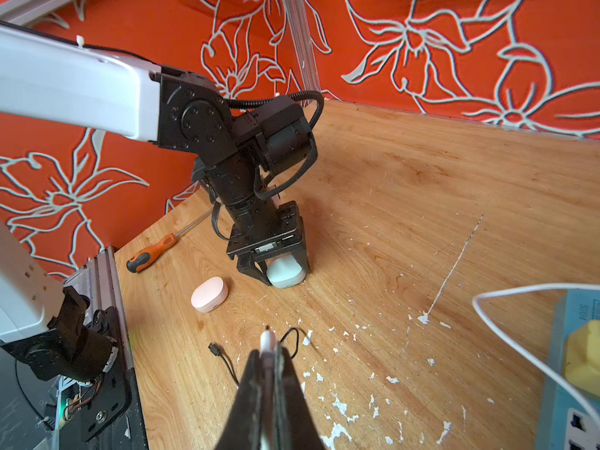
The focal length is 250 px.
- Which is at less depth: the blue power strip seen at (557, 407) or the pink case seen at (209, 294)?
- That's the blue power strip.
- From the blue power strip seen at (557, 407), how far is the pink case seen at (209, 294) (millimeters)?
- Just about 387mm.
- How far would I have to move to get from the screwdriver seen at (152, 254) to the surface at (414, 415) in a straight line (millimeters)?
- roughly 504mm
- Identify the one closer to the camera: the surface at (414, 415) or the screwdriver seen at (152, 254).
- Closer: the surface at (414, 415)
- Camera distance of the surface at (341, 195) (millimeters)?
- About 497mm.
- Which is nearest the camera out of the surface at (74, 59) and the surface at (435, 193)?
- The surface at (74, 59).
